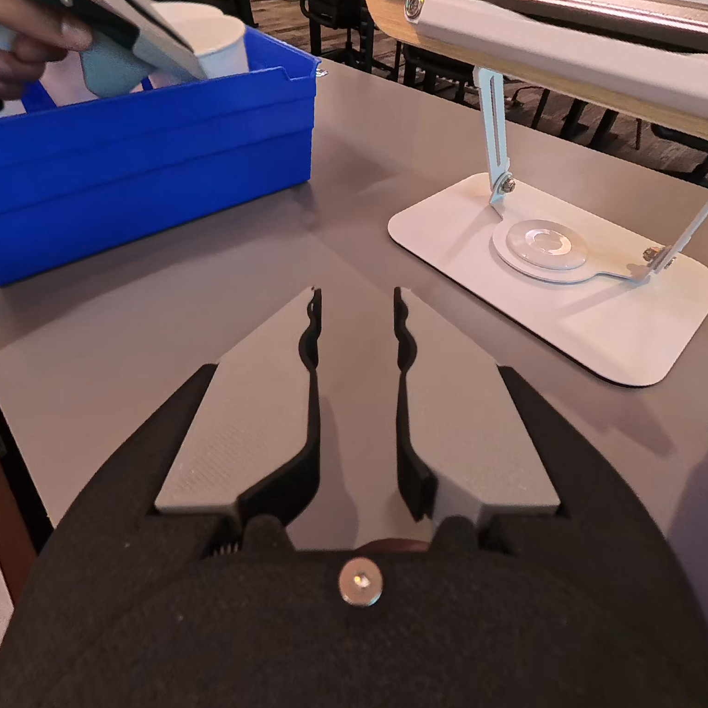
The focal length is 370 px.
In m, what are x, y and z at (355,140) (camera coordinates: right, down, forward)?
(0.002, -0.254, 0.419)

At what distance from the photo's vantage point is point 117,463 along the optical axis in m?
0.072

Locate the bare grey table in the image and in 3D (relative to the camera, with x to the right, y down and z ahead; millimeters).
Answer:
(347, 190), at (-6, -162, 352)

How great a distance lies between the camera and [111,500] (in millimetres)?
66

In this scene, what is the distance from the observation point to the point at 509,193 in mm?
324

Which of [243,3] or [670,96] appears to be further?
[243,3]

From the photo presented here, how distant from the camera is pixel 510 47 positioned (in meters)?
0.160

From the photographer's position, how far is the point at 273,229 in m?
0.313

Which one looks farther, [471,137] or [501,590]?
[471,137]

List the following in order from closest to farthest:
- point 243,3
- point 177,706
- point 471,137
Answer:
point 177,706, point 471,137, point 243,3

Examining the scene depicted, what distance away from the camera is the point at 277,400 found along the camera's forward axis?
3.32 inches

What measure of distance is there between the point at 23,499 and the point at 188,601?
0.197 metres

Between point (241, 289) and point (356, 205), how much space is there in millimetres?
142

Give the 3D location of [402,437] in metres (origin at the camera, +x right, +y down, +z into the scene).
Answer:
(0.010, 0.017, 0.077)

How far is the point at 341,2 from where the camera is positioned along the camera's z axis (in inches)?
82.13

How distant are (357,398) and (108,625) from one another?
0.172 metres

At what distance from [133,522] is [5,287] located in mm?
301

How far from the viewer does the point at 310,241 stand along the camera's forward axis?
0.995 ft
